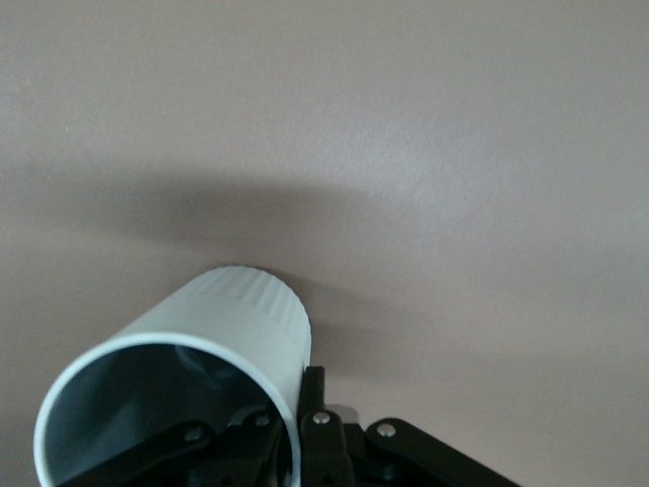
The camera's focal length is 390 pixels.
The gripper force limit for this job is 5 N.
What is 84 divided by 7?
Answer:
It's 12.
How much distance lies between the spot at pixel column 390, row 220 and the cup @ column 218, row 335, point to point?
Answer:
10.9 cm
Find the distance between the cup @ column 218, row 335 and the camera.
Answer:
12.4 cm
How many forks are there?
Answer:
There are no forks in view.
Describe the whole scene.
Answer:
A pale, open cylinder with a ridged far end lies at the lower left, with black gripper fingers on either side of its wall. The rest of the view is a plain greyish-beige surface with soft shadows and a faint sheen.
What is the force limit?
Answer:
5 N
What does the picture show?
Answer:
A black gripper holds a pale, hollow, cup-like cylinder by its wall against a plain surface.
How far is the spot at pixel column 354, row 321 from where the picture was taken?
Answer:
20.8 cm
